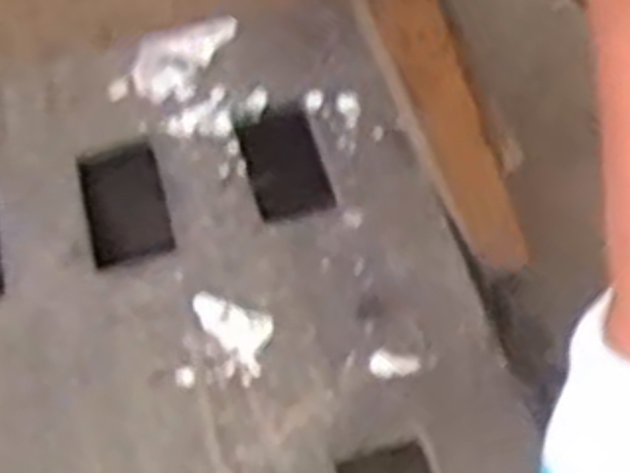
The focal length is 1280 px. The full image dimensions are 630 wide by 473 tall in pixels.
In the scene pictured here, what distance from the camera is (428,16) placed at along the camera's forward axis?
65.5 cm

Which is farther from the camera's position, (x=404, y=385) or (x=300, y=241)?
(x=300, y=241)

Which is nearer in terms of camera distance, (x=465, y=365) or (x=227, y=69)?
(x=465, y=365)

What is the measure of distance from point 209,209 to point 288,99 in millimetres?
115

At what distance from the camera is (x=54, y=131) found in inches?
37.89

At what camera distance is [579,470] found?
0.43 m

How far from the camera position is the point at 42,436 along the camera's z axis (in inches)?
30.25

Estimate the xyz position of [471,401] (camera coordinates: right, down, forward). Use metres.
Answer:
(0.092, 0.096, 0.751)

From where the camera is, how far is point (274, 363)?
789mm

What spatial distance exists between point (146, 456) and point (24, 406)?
8.1cm

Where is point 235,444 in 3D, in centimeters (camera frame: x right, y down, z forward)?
(-4.4, 11.7, 74.7)

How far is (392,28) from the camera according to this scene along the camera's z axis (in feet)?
2.11

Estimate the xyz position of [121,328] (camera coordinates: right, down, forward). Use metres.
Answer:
(-0.118, 0.056, 0.816)

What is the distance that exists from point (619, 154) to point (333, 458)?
381mm

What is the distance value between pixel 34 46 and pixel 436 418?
1.038 ft

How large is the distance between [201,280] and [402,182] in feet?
0.48

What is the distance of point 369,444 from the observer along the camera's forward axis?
746mm

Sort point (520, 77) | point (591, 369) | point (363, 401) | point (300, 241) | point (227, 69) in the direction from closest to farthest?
point (591, 369) → point (363, 401) → point (300, 241) → point (227, 69) → point (520, 77)

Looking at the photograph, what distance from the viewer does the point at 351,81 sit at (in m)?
0.92

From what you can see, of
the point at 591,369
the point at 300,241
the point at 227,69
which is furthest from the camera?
the point at 227,69

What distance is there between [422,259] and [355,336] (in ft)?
0.23

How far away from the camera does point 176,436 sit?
76.2 centimetres

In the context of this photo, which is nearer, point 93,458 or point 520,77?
point 93,458
